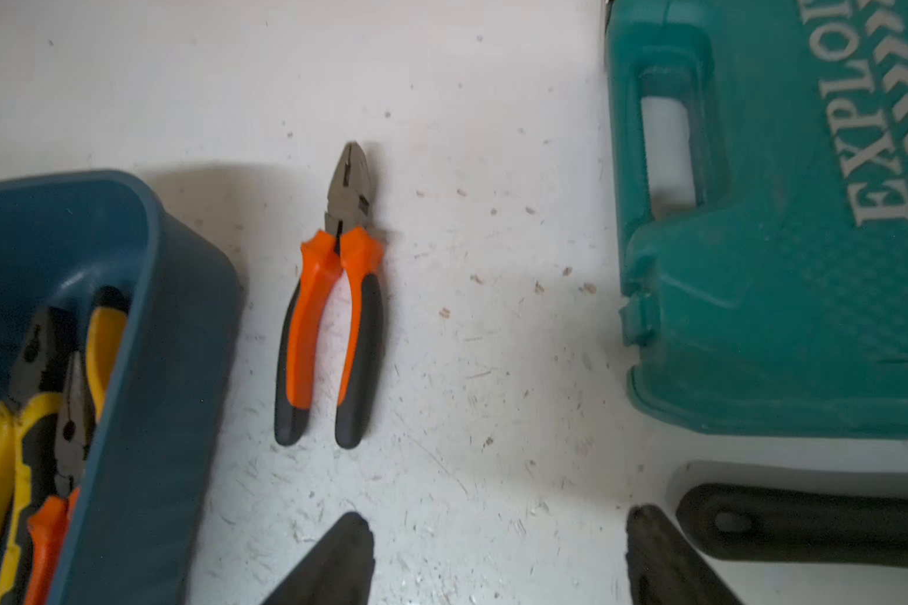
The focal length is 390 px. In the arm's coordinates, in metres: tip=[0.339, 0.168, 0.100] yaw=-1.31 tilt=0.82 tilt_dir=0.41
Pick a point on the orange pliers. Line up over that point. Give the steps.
Orange pliers: pixel (341, 250)
Going straight down, the gripper lands at: (534, 506)
Error right in the image ≈ -0.099 m
Error up in the image ≈ 0.118 m
Image right, in the arm's axes = (cos(yaw), sin(yaw)) = (cos(-1.31), sin(-1.31)) = (0.258, -0.966)
Image up, in the arm's axes = (-sin(yaw), cos(yaw)) = (0.966, 0.258)
Move = error right × image right + error up × image up = -0.099 × (0.258, -0.966) + 0.118 × (0.966, 0.258) = (0.088, 0.126) m
New position = tip + move = (0.339, 0.168) + (0.088, 0.126) = (0.427, 0.294) m
Distance to move = √(0.088² + 0.126²) = 0.154 m
Already lined up (within 0.02 m)? 0.154 ≥ 0.02, so no
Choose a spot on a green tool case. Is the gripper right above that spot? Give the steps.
Green tool case: pixel (836, 306)
Going straight down, the gripper lands at: (534, 506)
Error right in the image ≈ 0.108 m
Error up in the image ≈ 0.064 m
Image right, in the arm's axes = (cos(yaw), sin(yaw)) = (cos(-1.31), sin(-1.31)) = (0.258, -0.966)
Image up, in the arm's axes = (-sin(yaw), cos(yaw)) = (0.966, 0.258)
Move = error right × image right + error up × image up = 0.108 × (0.258, -0.966) + 0.064 × (0.966, 0.258) = (0.090, -0.088) m
New position = tip + move = (0.339, 0.168) + (0.090, -0.088) = (0.429, 0.080) m
Distance to move = √(0.090² + (-0.088)²) = 0.126 m
Lined up (within 0.02 m)? 0.126 ≥ 0.02, so no
